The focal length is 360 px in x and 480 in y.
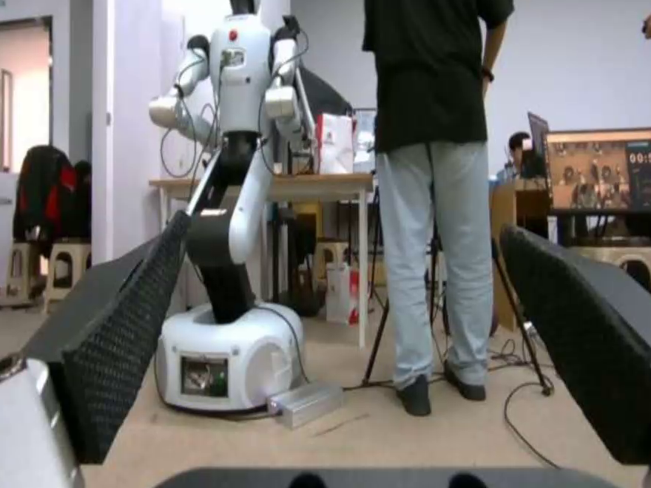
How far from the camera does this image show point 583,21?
4.423 meters

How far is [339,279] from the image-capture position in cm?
244.2

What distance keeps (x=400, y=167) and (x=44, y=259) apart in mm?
3635

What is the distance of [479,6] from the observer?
126.5 centimetres

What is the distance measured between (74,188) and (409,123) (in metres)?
3.425

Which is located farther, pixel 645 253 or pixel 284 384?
pixel 645 253

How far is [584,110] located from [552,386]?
407.9 cm

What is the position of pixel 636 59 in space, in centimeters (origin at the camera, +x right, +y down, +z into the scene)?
(368.8, -164.4, 431.1)

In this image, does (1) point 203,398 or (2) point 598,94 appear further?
(2) point 598,94

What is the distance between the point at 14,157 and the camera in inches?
172.57

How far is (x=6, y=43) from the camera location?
437.3 cm

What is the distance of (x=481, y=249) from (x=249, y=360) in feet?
2.804

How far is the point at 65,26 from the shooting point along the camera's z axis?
422.0 cm

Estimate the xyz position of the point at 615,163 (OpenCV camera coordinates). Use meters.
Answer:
(1.427, -0.299, 1.786)

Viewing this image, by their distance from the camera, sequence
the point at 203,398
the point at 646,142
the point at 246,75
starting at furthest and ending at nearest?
the point at 646,142 > the point at 246,75 > the point at 203,398

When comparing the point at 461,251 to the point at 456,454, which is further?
the point at 461,251

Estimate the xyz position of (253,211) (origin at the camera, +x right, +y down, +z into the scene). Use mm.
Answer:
(-260, -87, 1299)

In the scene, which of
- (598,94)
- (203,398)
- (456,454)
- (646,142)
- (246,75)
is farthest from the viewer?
(598,94)

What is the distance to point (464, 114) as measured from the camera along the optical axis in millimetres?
1200

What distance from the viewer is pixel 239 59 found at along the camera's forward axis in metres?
1.507

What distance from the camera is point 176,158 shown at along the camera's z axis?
2.346 metres

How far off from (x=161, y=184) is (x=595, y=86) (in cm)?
494.9

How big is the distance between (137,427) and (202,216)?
555mm
